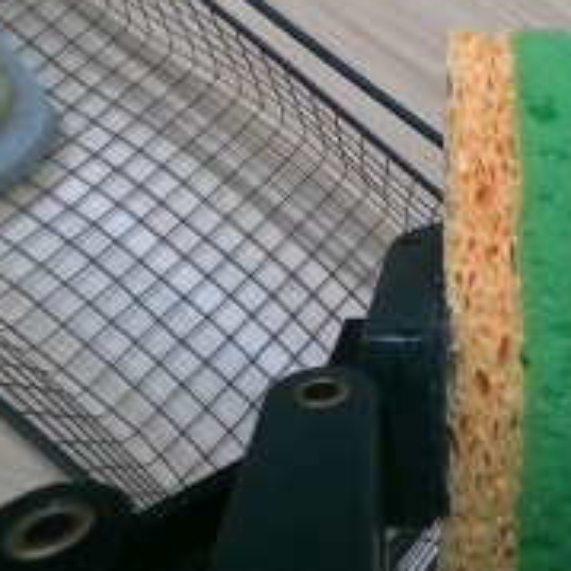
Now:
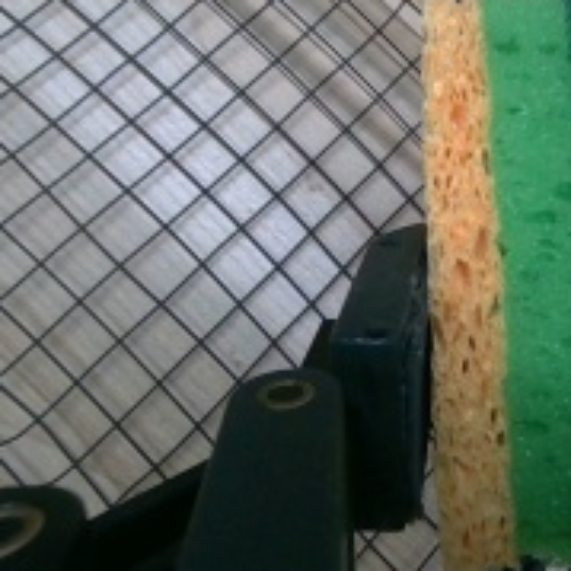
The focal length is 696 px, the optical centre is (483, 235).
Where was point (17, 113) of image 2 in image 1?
[117, 256]
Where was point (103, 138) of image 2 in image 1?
[168, 267]
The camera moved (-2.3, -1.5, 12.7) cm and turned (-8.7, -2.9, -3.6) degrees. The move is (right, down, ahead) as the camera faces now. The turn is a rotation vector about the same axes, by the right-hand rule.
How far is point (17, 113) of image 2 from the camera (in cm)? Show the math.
Match in image 1: (117, 256)
Lens distortion: small
With the camera's turn undone = (117, 256) rotated by (8.7, 2.9, 3.6) degrees = (160, 129)
Shift in x = 160 − 17 = 143 px
Pixels from centre = 160 − 483 = -323 px
Depth = (focal length × move right − pixels from centre × move ahead) / shift = (696 × (-2.3) − (-323) × 12.7) / 143 = (-1600.8 − (-4102.1)) / 143 = 2501.3 / 143 = 17.5 cm
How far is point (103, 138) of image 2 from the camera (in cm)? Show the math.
Match in image 1: (168, 267)
Lens distortion: small
With the camera's turn undone = (168, 267) rotated by (8.7, 2.9, 3.6) degrees = (210, 143)
Shift in x = 210 − 103 = 107 px
Pixels from centre = 210 − 483 = -273 px
Depth = (focal length × move right − pixels from centre × move ahead) / shift = (696 × (-2.3) − (-273) × 12.7) / 107 = (-1600.8 − (-3467.1)) / 107 = 1866.3 / 107 = 17.4 cm
